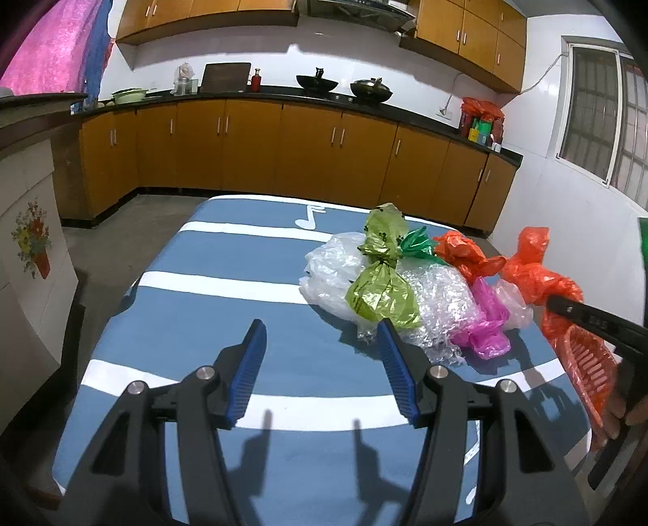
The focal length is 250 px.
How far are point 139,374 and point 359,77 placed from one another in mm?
2264

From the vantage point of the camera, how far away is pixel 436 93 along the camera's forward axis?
66.15 inches

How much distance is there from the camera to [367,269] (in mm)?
241

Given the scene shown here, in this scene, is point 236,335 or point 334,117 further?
point 334,117

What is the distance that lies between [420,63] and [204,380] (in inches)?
98.07

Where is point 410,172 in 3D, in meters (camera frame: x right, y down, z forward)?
(0.617, -0.648, 1.596)

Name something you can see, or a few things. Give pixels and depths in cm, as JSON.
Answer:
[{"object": "orange bag", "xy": [460, 251], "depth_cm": 26.1}, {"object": "pink bag", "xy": [488, 324], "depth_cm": 19.9}, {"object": "dark green bag", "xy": [417, 245], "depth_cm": 25.0}, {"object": "olive-green bag", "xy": [381, 289], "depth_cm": 21.9}, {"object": "blue striped table", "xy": [243, 300], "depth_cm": 23.9}]

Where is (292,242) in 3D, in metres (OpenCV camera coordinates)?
(-0.043, -0.030, 0.346)

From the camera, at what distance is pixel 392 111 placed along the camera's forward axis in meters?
1.796

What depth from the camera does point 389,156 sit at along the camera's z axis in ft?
5.029

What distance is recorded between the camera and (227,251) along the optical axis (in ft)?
0.998

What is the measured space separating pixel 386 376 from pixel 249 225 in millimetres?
289

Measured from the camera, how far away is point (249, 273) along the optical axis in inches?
10.80

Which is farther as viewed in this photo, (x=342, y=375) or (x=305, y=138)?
(x=305, y=138)

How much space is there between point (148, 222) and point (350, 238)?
1496mm

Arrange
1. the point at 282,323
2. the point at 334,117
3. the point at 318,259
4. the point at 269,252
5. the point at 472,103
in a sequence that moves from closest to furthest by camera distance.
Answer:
the point at 282,323 → the point at 318,259 → the point at 269,252 → the point at 334,117 → the point at 472,103

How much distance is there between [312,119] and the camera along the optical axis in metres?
1.380

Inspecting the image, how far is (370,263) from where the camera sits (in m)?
0.258
